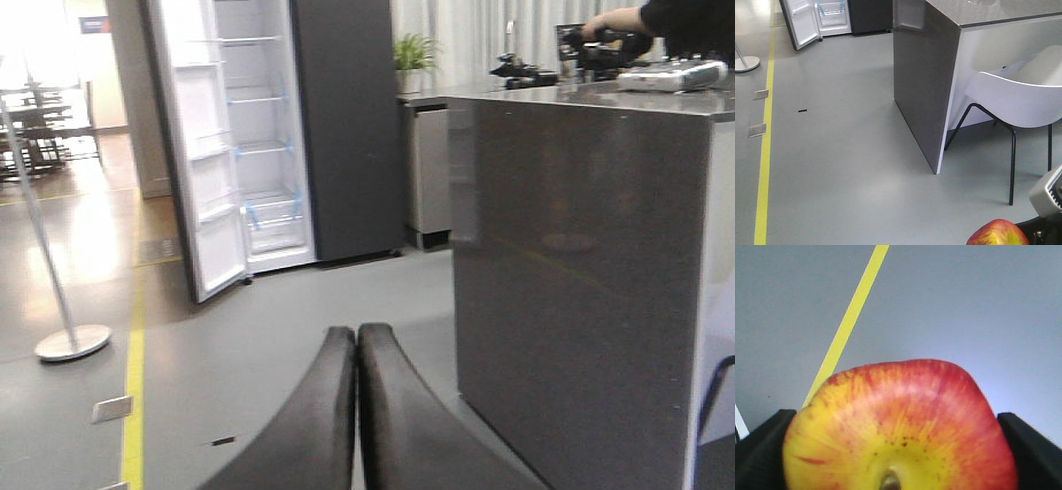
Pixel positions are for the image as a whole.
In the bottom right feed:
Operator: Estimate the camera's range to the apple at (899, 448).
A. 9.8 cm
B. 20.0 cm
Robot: A
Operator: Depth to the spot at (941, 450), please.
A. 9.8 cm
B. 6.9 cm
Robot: A
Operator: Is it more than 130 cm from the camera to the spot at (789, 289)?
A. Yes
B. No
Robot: B
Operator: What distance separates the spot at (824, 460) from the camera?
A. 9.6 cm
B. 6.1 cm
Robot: A
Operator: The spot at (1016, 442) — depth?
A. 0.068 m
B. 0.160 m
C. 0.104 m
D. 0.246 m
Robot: C
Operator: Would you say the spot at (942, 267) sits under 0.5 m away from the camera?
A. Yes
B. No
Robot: B
